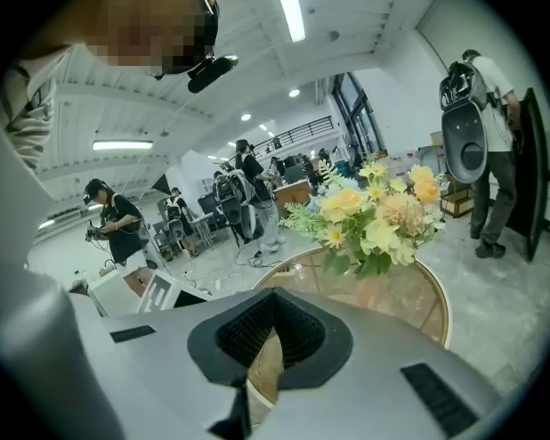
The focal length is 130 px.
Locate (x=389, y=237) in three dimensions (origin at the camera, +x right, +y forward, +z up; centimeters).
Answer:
(13.6, 13.1, -2.0)

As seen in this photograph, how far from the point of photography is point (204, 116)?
2211 millimetres

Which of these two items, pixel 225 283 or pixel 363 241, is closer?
pixel 363 241

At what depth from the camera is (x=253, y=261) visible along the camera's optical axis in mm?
1668

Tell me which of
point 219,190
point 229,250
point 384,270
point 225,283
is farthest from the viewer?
point 229,250

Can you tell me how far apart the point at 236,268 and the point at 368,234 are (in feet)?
5.62

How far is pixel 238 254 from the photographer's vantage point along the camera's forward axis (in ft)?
6.76

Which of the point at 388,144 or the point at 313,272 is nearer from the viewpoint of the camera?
the point at 313,272

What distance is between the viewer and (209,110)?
216.4 centimetres

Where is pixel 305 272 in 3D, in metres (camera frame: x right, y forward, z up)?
(0.148, 0.613, -0.250)

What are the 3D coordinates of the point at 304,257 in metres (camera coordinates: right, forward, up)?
(0.139, 0.605, -0.176)

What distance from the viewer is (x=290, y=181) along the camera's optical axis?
2.63m

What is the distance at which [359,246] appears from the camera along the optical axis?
0.516 feet

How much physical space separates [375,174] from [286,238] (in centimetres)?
191.2

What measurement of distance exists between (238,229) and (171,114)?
2.39m

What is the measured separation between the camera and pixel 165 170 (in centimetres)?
325.2

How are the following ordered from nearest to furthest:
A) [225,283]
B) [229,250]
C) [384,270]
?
1. [384,270]
2. [225,283]
3. [229,250]

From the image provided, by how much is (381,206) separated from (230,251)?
2.40 meters

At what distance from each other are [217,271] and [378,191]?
1.95 m

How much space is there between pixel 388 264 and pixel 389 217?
0.08 meters

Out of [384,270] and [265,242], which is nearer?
[384,270]

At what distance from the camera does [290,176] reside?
264.0 cm

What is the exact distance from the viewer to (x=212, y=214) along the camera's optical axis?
3.01m
